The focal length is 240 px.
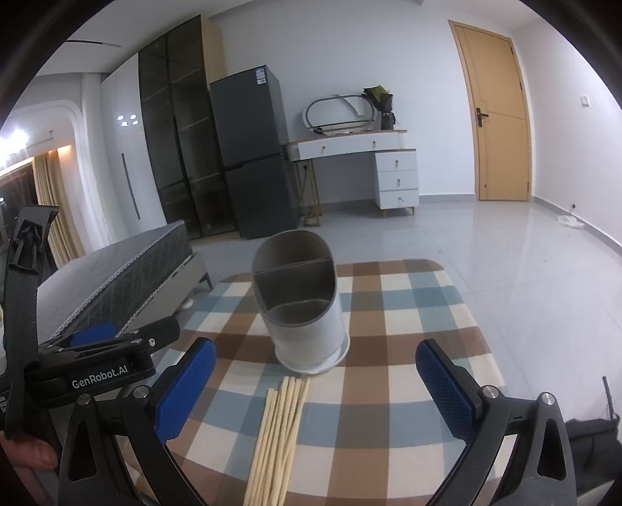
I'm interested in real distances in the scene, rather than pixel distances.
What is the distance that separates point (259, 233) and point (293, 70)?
1590 millimetres

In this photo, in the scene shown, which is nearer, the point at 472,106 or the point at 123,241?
the point at 123,241

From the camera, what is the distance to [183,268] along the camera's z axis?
3.368ft

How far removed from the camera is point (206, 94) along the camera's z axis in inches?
55.84

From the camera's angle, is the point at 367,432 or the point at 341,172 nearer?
the point at 367,432

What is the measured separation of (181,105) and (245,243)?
140.7cm

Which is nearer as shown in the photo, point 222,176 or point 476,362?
point 476,362

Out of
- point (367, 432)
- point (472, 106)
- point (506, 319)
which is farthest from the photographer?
point (472, 106)

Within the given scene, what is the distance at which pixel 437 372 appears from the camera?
8.5cm

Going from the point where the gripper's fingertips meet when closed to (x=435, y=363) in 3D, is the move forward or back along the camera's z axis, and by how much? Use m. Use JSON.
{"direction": "back", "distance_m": 0.042}

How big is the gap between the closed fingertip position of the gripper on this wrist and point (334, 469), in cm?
19.1

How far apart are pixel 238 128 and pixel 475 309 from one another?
73.28 inches

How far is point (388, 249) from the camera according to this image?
141.0 cm

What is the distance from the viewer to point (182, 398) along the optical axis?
0.234 ft

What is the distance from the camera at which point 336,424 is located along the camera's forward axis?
246mm

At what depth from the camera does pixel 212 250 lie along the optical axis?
6.253 ft

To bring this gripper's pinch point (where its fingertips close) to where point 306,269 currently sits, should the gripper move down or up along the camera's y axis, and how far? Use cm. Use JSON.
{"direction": "up", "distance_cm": 3.8}

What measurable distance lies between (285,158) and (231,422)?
178.6 cm

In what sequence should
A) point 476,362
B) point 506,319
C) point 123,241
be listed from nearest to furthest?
point 476,362
point 506,319
point 123,241

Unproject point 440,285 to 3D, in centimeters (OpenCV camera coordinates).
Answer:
(25.4, 3.1, 45.0)

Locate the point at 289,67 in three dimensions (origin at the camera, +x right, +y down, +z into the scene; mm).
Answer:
(-260, -1875, 1622)

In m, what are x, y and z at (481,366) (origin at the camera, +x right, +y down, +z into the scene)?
(0.235, 0.137, 0.265)

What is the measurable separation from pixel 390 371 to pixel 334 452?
0.457ft

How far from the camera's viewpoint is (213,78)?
1435 mm

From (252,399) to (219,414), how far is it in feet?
0.185

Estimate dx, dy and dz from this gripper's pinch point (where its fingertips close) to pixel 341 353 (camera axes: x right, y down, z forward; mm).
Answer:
(34, 83, 202)

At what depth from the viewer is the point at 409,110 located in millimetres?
1753
